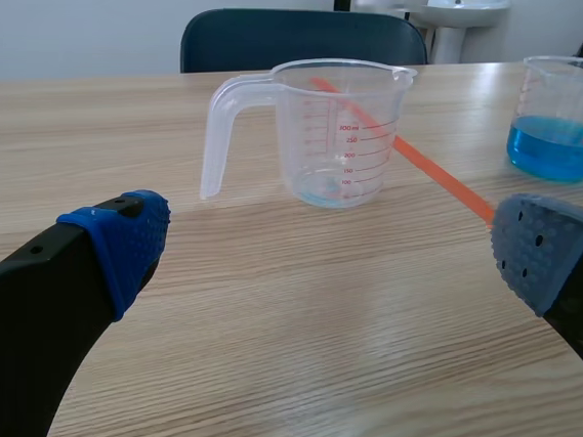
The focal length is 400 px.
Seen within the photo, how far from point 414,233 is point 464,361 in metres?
0.10

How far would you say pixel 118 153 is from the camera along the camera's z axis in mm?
361

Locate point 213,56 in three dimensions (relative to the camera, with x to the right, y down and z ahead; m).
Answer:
(-0.129, -0.269, 0.666)

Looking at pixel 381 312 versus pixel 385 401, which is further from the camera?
pixel 381 312

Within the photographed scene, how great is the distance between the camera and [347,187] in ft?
0.90

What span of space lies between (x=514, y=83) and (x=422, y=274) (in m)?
0.54

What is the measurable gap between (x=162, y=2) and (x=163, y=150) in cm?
128.3

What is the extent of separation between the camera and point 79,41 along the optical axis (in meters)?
1.37

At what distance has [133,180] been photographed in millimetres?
317

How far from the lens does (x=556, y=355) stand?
0.19 metres

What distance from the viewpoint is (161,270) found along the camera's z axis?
22.9cm

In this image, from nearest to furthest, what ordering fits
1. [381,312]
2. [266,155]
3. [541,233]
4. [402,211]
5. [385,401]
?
1. [541,233]
2. [385,401]
3. [381,312]
4. [402,211]
5. [266,155]

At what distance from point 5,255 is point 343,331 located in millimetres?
200

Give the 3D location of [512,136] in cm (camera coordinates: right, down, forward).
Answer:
(19.6, -7.3, 35.3)

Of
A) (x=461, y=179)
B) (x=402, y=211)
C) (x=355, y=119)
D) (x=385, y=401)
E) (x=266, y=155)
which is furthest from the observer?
(x=266, y=155)

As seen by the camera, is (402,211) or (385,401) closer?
(385,401)

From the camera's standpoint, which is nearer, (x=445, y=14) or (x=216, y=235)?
(x=216, y=235)

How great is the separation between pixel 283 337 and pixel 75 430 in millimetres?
91

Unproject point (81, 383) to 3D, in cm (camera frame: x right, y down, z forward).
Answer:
(-8.8, 6.9, 16.7)

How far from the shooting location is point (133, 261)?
0.319 ft

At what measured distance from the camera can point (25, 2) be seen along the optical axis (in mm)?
1265

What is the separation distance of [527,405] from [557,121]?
9.58 inches

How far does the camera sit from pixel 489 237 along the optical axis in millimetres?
267
